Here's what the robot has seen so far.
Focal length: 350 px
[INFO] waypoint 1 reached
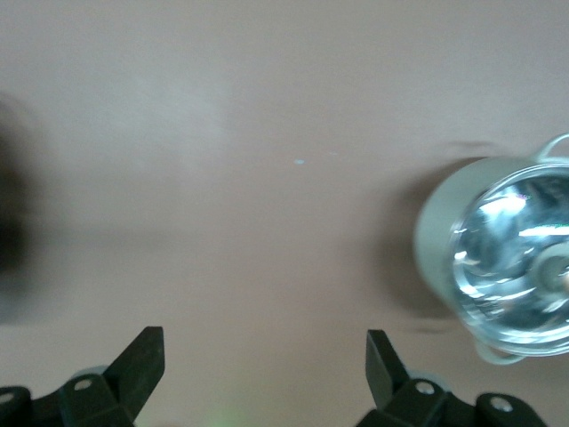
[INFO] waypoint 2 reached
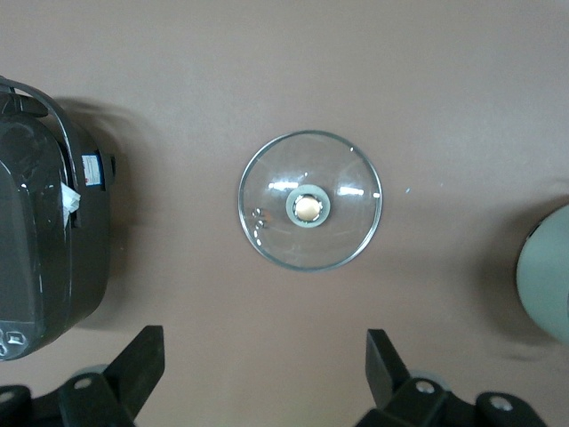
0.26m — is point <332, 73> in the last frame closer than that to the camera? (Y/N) N
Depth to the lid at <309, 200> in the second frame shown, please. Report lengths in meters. 0.531
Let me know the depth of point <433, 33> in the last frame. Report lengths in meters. 0.532
